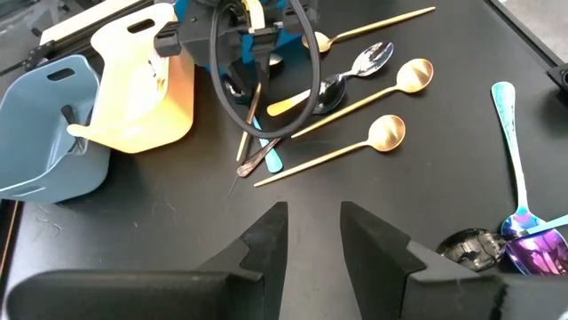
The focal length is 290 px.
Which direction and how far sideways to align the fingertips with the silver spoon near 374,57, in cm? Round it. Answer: right: 9 centimeters
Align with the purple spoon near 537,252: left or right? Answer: right
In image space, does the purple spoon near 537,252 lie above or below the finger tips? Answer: below
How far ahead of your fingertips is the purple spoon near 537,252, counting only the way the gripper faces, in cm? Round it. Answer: around 8 centimeters
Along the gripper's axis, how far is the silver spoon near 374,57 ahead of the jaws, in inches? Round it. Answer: around 11 inches
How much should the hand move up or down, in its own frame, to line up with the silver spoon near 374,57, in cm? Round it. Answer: up: 6 centimeters
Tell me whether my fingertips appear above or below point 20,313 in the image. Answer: above
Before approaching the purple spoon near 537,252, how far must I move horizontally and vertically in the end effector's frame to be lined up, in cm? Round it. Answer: right: 18 centimeters, then down: 8 centimeters
